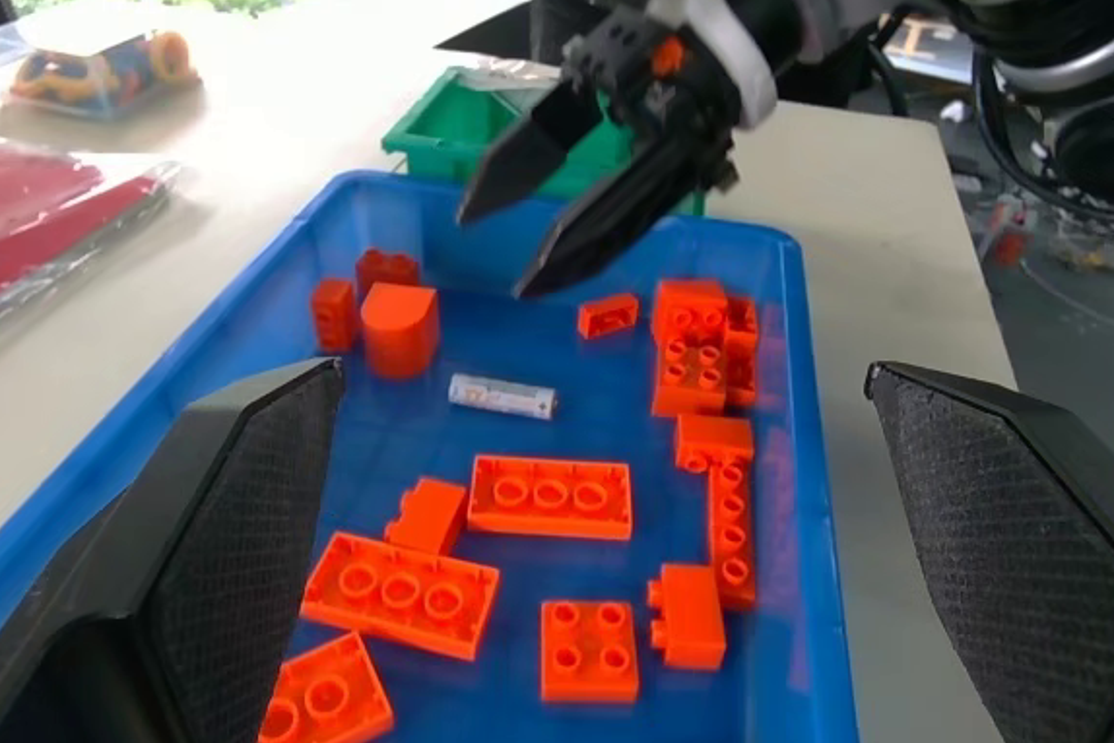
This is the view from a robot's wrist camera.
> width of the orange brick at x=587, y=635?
Best guess: 1.2 inches.
